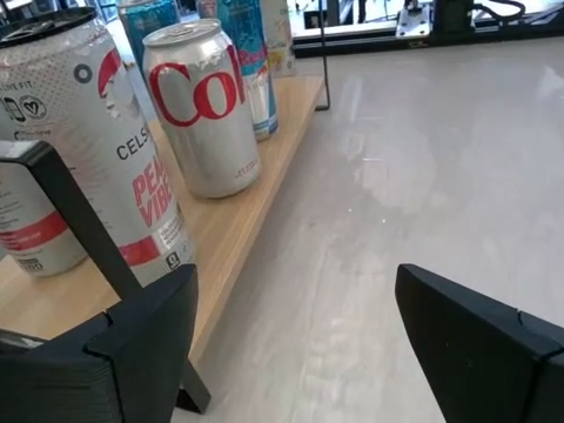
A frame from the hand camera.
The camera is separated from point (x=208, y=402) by 23.2 cm.
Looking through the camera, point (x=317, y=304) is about 27.9 cm away.
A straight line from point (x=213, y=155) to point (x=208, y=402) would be 16.8 cm long.
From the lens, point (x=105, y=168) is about 18.3 cm away.
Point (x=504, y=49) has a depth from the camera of 57.0 cm.
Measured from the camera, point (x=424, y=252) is 30.4 cm away.
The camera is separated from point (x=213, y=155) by 28.2 cm.
